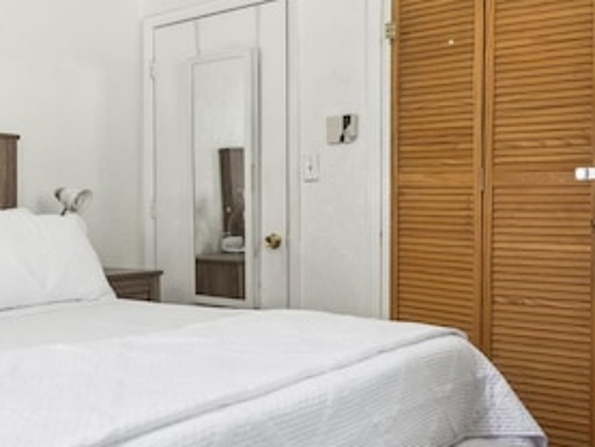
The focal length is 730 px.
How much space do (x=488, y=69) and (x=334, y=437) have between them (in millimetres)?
2114

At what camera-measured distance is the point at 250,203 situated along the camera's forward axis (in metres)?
3.73

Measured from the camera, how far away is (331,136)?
11.4 ft

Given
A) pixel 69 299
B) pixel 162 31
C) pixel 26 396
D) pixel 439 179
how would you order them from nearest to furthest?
pixel 26 396
pixel 69 299
pixel 439 179
pixel 162 31

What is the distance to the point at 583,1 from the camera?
9.79 feet

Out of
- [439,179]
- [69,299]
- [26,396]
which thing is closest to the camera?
[26,396]

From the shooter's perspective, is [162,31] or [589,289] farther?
[162,31]

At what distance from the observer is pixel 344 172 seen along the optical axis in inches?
137

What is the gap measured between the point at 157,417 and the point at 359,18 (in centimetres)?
267

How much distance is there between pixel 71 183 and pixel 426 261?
68.8 inches

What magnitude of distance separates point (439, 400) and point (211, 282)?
215 centimetres

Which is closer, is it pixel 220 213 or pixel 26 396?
pixel 26 396

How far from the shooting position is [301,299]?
3.59 meters

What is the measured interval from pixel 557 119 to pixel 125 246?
219 cm

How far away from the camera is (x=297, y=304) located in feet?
11.8

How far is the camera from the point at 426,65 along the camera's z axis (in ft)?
10.8

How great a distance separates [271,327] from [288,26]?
6.74 feet

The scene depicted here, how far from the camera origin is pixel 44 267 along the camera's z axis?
258 cm

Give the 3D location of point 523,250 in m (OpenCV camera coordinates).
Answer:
(0.85, 0.11, 3.09)

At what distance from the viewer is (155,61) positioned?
4.02 m

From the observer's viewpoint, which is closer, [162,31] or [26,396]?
[26,396]

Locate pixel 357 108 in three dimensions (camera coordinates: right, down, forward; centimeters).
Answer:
(25, -52, 343)

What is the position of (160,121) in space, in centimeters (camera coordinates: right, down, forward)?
(-77, -57, 401)
